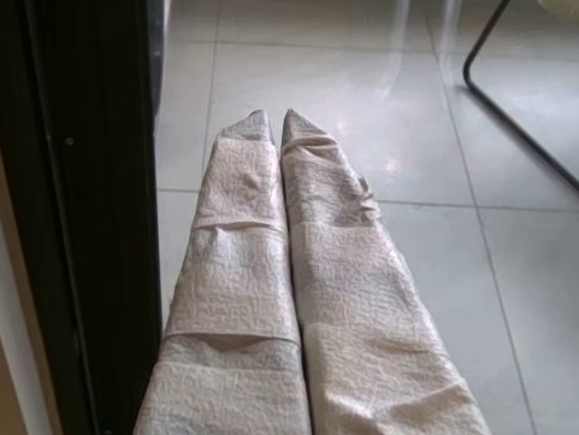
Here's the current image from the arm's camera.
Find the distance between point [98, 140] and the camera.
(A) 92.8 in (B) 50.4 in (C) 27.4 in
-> C
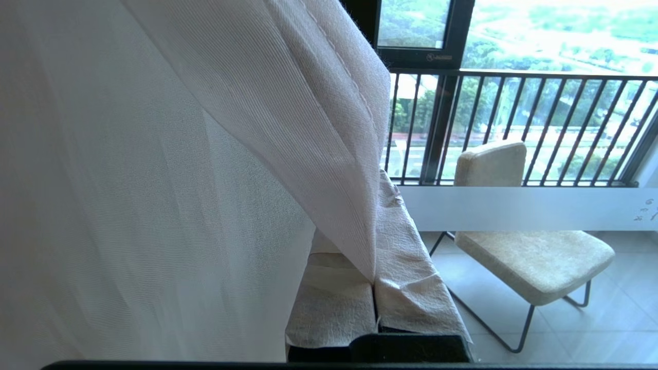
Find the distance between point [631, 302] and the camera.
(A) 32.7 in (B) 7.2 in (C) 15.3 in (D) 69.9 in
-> D
